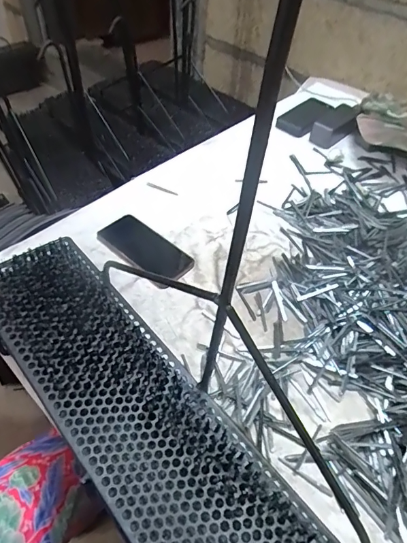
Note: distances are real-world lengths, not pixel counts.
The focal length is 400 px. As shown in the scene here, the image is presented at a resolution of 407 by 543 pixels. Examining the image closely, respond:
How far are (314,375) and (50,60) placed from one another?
2.053 m

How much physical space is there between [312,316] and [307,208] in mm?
258

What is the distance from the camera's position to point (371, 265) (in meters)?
0.659

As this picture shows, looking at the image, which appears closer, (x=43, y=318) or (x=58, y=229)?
(x=43, y=318)

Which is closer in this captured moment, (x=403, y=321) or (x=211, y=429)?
(x=211, y=429)

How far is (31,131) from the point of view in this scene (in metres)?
1.246

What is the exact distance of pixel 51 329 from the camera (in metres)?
0.473

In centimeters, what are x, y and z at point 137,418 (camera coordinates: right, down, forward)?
(-7.0, 15.4, 42.2)

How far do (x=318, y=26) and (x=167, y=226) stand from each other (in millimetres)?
802

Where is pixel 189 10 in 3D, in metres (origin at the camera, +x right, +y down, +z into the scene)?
(-0.043, -0.809, 1.245)

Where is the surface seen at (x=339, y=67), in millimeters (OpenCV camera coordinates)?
(388, -581, 1142)

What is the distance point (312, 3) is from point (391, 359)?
103.2cm

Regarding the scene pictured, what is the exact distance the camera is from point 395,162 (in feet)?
3.001

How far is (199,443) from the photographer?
16.01 inches

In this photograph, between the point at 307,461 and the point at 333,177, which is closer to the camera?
the point at 307,461

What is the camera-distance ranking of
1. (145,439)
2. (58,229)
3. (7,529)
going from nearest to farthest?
(145,439), (7,529), (58,229)

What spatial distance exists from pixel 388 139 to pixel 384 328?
45.0 cm

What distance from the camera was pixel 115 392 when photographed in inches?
17.07

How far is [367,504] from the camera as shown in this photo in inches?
17.27

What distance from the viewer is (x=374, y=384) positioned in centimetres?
53.6

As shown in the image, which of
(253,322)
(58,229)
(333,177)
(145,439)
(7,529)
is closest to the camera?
(145,439)

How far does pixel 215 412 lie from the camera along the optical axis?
1.411 ft

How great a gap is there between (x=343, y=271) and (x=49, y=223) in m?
0.499
